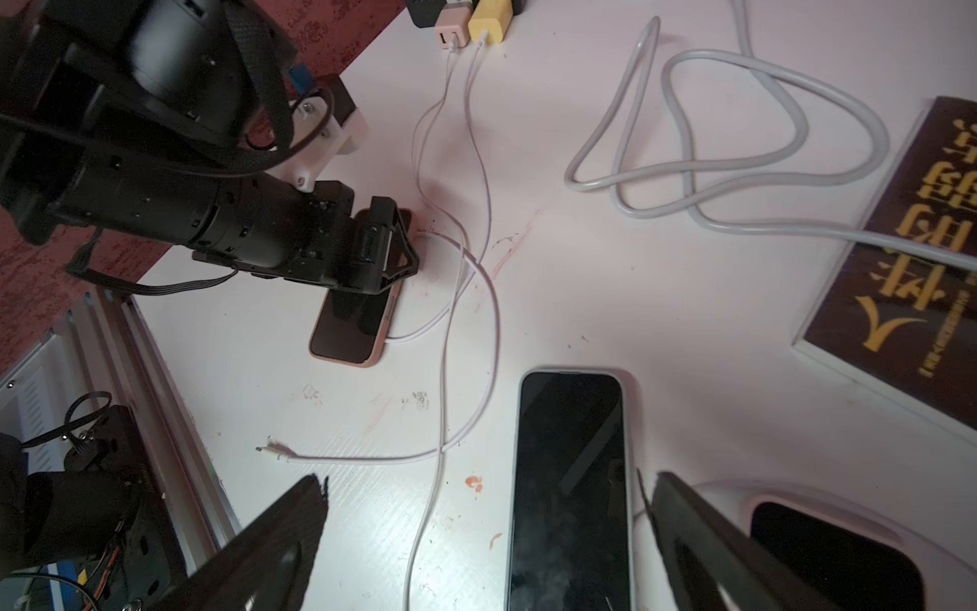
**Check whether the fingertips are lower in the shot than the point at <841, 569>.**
No.

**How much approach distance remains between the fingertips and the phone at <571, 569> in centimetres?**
5.2 centimeters.

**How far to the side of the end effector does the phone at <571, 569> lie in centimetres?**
Right by 5.2 centimeters.

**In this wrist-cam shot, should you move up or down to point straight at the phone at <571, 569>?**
Down.

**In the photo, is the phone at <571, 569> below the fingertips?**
Yes.

